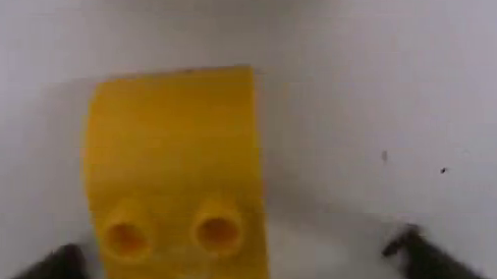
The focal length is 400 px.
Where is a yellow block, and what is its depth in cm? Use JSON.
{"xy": [178, 201], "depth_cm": 6.8}
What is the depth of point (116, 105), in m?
0.073
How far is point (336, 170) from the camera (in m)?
0.091
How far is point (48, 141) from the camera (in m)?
0.091
